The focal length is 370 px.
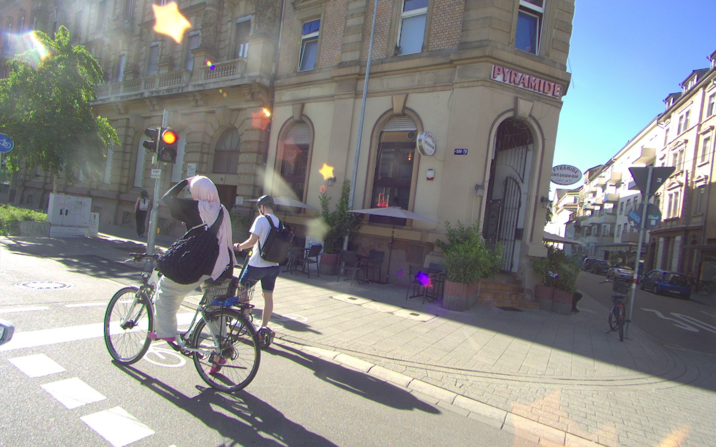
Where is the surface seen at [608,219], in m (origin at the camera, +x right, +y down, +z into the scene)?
(32.57, -1.74, 48.18)

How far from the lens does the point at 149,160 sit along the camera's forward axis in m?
18.0

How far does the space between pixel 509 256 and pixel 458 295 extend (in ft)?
11.9

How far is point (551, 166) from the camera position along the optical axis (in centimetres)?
1047

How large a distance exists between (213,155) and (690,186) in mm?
33350

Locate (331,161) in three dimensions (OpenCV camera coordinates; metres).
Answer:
(-0.94, -2.30, 12.20)

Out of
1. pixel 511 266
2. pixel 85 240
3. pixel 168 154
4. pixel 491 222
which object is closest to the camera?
pixel 168 154

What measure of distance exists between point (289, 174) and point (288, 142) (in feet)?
4.43

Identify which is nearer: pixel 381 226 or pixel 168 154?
pixel 168 154

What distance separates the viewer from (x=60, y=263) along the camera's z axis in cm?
847

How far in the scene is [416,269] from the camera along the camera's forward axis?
27.9 ft

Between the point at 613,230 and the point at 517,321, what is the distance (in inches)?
2022

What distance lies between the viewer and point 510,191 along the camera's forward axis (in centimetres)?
1119

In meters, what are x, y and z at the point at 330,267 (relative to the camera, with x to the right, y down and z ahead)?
(-0.86, 0.97, 10.97)

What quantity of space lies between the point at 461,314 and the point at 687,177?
3145 centimetres

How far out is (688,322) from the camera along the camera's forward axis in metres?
12.2

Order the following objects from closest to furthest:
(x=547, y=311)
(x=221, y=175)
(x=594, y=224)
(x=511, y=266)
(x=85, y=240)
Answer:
(x=547, y=311)
(x=511, y=266)
(x=85, y=240)
(x=221, y=175)
(x=594, y=224)

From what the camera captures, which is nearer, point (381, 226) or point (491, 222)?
point (381, 226)

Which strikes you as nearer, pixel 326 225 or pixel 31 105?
pixel 326 225

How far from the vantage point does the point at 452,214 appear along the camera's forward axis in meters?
9.96

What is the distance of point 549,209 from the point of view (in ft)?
33.7

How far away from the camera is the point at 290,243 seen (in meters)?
4.70

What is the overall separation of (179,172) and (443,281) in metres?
13.8
